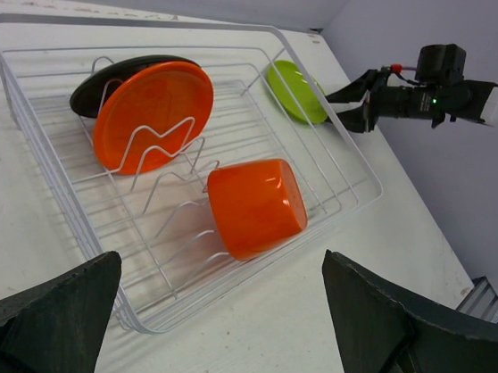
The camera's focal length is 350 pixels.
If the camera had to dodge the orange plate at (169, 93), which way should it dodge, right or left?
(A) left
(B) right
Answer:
B
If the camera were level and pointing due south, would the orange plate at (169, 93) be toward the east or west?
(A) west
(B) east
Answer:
B
